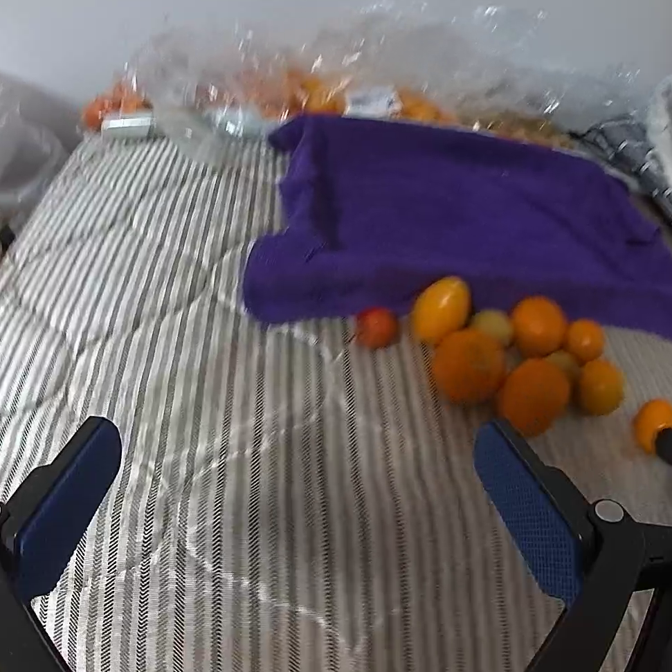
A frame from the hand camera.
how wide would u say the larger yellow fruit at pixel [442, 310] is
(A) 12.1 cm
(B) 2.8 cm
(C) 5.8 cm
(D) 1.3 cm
(B) 2.8 cm
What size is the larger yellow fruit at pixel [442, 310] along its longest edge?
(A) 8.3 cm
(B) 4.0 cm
(B) 4.0 cm
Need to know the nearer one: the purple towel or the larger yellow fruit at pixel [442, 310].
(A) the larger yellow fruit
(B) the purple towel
(A) the larger yellow fruit
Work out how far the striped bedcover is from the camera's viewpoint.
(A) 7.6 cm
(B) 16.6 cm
(B) 16.6 cm
